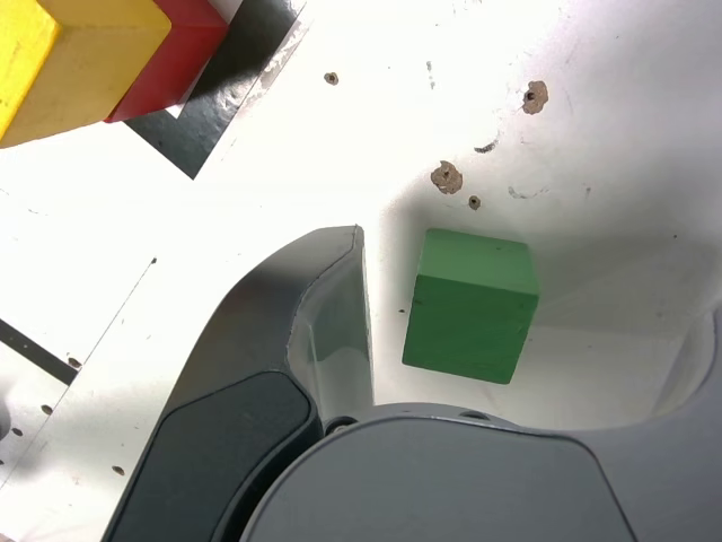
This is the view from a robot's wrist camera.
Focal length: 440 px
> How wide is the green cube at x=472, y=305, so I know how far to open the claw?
4.0 centimetres
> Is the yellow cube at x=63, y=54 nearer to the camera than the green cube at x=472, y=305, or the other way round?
The yellow cube
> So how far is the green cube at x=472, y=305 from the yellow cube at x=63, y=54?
12.9 centimetres
